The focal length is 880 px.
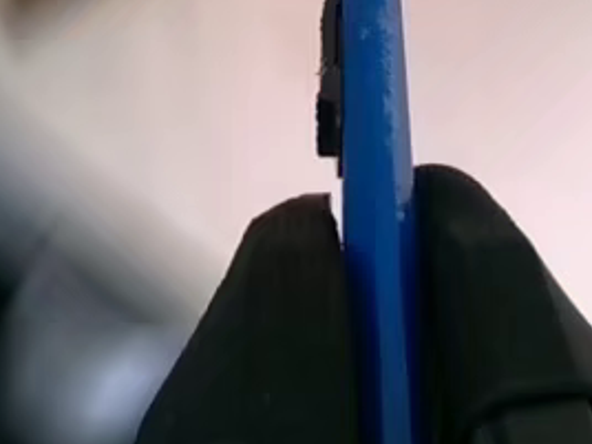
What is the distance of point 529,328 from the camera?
0.065 metres

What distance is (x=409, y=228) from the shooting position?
0.258ft

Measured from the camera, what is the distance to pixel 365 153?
81 mm

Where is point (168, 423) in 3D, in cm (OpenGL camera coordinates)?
(-0.9, -1.4, -6.2)

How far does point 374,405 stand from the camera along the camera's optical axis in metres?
0.067

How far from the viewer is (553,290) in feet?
0.228

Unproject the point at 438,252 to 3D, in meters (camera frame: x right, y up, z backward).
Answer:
(0.012, -0.002, -0.074)

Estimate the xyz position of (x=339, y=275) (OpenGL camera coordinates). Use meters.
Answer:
(0.003, -0.004, -0.073)

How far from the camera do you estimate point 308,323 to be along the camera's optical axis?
0.067m

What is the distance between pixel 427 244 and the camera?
77mm

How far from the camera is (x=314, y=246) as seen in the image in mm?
75

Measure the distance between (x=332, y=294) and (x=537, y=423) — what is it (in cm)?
1.9

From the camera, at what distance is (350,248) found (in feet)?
0.251
